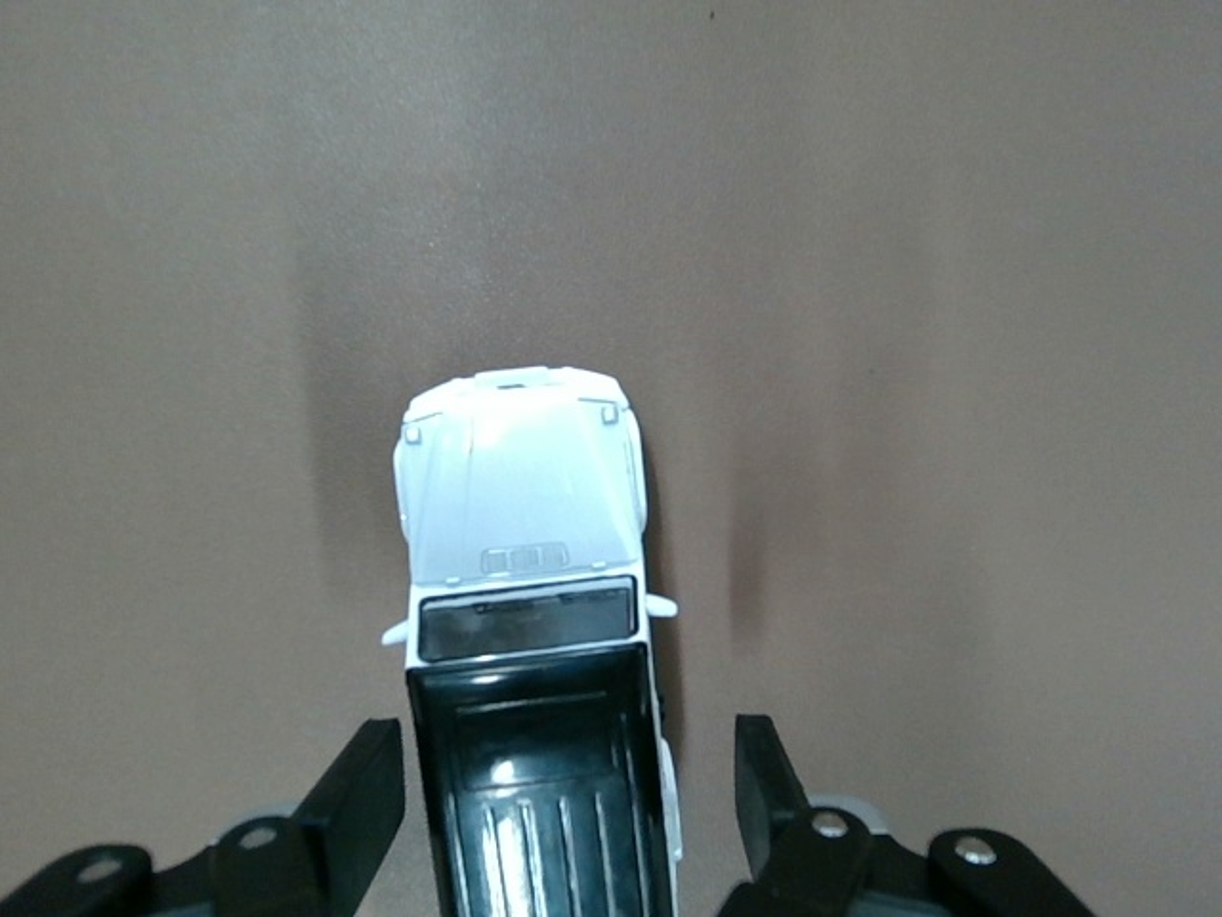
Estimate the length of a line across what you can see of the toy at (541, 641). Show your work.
Physical span ≈ 4.2 cm
Edges: (407, 645), (650, 639)
Span in pixels = √((650 − 407)² + (645 − 639)²) = 243 px
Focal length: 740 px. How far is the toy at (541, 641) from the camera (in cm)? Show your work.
Distance from the camera = focal length × physical span / span in pixels = 740 × 4.2 / 243 = 12.8 cm
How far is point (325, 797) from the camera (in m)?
0.124
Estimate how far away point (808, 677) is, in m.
0.183
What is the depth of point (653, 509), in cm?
17.6
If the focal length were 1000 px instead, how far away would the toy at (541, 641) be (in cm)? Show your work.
Distance from the camera = focal length × physical span / span in pixels = 1000 × 4.2 / 243 = 17.3 cm
